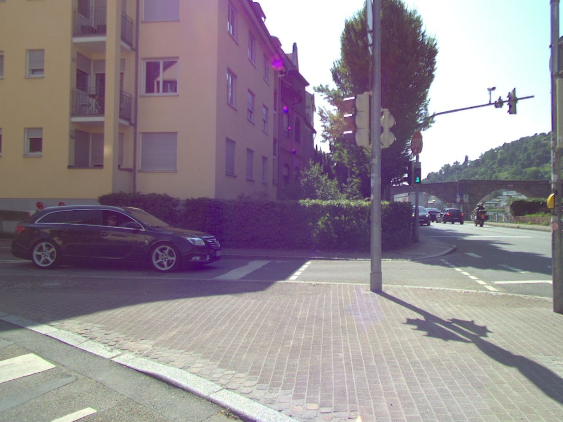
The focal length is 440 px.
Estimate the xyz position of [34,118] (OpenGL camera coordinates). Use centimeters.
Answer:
(-883, 323, -1612)

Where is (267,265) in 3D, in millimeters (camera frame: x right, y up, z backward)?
(-363, -1378, -11730)

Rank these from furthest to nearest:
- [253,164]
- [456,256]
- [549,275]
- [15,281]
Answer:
[253,164]
[456,256]
[549,275]
[15,281]

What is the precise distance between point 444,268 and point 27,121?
48.7 feet

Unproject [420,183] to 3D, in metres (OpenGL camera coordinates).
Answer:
(4.97, 0.96, -15.65)

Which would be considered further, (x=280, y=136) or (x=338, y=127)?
(x=280, y=136)

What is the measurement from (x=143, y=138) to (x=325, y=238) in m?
7.94

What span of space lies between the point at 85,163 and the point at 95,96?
8.55 ft

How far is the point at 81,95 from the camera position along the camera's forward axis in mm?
16783

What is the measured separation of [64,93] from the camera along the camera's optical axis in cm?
1592

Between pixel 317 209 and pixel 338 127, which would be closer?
pixel 317 209

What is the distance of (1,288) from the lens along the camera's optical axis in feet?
23.9

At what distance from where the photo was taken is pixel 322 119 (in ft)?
82.8

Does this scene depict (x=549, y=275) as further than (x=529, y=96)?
No

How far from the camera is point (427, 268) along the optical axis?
1098 centimetres

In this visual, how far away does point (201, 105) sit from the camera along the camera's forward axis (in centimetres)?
1639

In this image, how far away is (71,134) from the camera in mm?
16038

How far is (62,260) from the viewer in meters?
10.2

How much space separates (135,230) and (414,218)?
9787 millimetres

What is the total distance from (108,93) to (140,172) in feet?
9.67

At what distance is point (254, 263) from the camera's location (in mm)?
12094

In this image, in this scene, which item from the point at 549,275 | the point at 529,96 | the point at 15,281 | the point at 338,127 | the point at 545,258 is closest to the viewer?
the point at 15,281

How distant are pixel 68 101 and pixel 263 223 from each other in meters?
8.30
